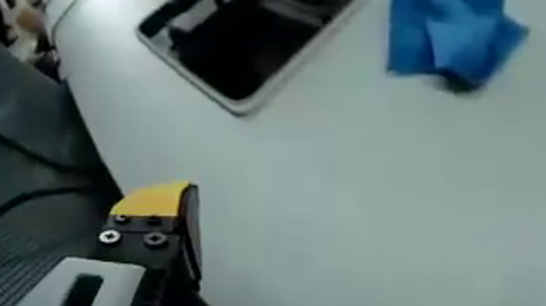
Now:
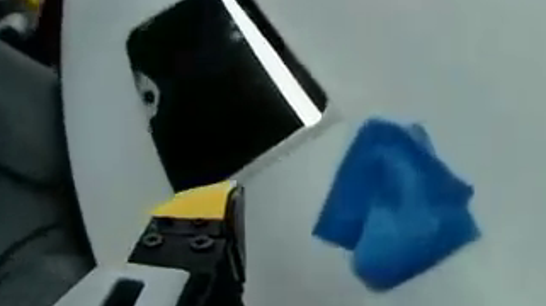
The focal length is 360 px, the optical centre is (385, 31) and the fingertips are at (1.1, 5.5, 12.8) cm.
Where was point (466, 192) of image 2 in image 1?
out of view
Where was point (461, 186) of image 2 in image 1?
out of view
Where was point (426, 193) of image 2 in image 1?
[468, 7]
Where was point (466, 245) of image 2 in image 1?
[518, 44]
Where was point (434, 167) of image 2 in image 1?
out of view
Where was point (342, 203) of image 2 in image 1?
[404, 32]
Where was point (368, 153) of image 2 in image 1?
out of view
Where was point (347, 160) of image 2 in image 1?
[394, 3]
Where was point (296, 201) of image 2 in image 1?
[357, 58]
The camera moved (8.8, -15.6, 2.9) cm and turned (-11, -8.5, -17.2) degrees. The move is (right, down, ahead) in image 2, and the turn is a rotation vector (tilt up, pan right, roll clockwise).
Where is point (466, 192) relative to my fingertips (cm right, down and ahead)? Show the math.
Match in image 1: out of view, so can't triangulate
Depth by eye: about 22.7 cm
Right of the camera: about 5.6 cm
Down from the camera: about 11.2 cm
Offset = (right, down, depth) - fingertips = (5.6, 11.2, 22.7) - (1.1, 5.5, 12.8) = (4.5, 5.7, 9.9) cm
Between the fingers? no
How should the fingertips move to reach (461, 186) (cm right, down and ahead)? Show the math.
Match in image 1: out of view, so can't triangulate
Depth by eye: about 22.8 cm
Right of the camera: about 5.2 cm
Down from the camera: about 10.7 cm
Offset = (right, down, depth) - fingertips = (5.2, 10.7, 22.8) - (1.1, 5.5, 12.8) = (4.1, 5.2, 10.0) cm
Between the fingers? no
